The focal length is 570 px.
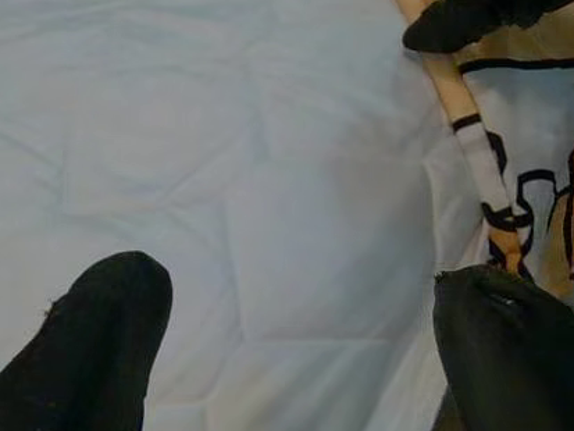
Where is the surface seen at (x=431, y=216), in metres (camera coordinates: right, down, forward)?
(0.073, 0.001, 0.293)

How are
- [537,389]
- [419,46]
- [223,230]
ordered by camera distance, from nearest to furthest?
[537,389] < [223,230] < [419,46]

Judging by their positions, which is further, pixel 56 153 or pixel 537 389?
pixel 56 153

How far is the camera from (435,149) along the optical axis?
0.993 feet

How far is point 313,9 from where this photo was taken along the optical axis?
0.352 metres

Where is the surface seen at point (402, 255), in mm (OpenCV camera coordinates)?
(56, 20, 280)

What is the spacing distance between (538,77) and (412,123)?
8.9cm

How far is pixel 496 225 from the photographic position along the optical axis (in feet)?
1.041

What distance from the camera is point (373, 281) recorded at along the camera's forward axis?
0.887 ft

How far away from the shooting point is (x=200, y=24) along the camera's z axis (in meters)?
0.359

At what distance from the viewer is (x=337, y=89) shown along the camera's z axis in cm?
31.5

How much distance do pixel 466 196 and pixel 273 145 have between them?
0.106 meters

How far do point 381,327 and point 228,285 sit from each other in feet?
0.247

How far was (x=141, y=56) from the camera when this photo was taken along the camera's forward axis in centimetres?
34.8

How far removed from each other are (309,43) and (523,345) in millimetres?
288

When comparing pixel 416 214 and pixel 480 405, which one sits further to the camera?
pixel 416 214

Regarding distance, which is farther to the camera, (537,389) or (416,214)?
(416,214)

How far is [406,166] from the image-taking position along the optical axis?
0.295 metres

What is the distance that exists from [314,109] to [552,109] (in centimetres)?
14.1

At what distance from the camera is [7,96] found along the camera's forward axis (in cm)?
34.0

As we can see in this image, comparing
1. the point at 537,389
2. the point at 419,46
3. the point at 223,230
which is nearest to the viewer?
the point at 537,389

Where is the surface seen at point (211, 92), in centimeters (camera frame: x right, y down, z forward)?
(-4.3, -7.0, 32.3)

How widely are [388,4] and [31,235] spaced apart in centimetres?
24.3
